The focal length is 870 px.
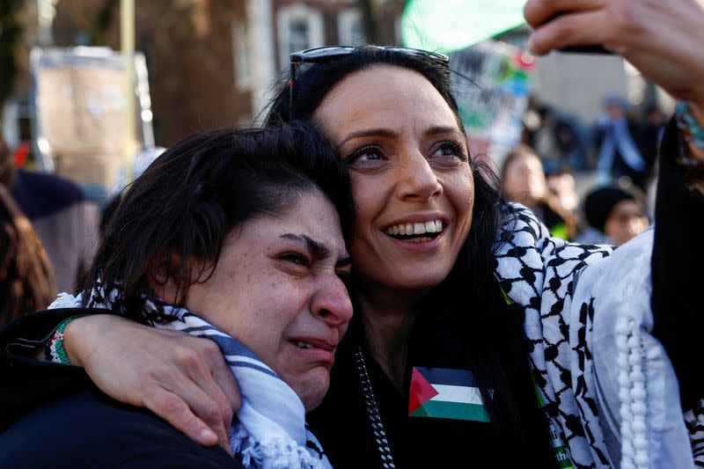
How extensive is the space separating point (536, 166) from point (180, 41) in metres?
19.5

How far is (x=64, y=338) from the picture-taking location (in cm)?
194

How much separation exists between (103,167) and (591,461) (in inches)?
295

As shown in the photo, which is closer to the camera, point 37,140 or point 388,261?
point 388,261

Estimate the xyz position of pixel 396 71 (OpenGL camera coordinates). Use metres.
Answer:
(0.12, 0.45, -2.43)

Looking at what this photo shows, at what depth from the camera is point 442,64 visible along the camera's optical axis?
2.60 m

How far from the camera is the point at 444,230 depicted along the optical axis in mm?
2328

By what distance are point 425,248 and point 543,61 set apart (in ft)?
64.4

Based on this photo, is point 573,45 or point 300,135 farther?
point 300,135

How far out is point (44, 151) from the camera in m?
8.81

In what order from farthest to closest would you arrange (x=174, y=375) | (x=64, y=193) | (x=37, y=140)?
(x=37, y=140) > (x=64, y=193) > (x=174, y=375)

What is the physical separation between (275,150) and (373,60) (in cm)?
47

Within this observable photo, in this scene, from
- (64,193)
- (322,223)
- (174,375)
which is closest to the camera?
(174,375)

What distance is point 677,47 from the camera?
1.30 meters

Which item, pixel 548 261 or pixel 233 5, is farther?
pixel 233 5

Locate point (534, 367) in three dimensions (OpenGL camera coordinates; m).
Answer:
(0.44, -0.32, -2.12)

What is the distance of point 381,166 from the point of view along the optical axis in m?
2.32

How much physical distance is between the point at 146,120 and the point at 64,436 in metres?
7.72

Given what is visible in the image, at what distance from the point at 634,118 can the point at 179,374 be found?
13111 mm

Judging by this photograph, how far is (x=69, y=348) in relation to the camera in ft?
6.23

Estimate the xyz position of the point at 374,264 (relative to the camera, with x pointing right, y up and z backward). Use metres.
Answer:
(0.06, -0.08, -2.33)

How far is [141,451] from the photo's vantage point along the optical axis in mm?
1442

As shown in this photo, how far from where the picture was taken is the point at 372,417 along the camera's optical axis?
224cm
